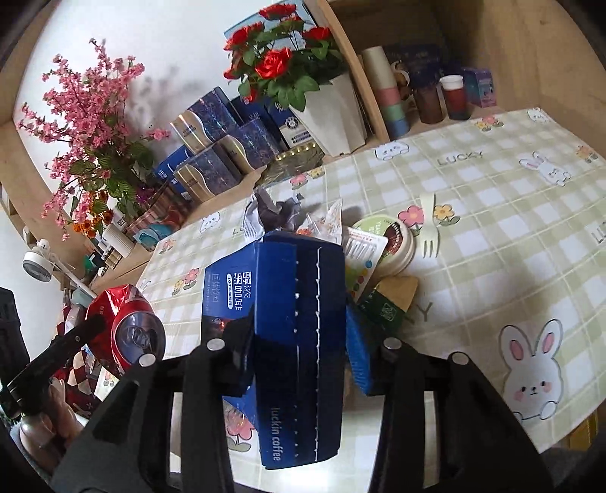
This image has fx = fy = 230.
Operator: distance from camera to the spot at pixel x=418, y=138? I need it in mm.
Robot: 405 mm
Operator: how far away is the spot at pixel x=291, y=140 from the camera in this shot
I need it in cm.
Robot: 75.5 cm
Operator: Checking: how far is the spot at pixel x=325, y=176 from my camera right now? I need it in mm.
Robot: 454 mm
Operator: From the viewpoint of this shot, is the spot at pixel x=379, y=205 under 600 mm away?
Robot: Yes
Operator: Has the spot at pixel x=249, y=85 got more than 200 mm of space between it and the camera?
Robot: Yes
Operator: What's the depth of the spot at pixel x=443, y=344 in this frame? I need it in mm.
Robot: 161 mm
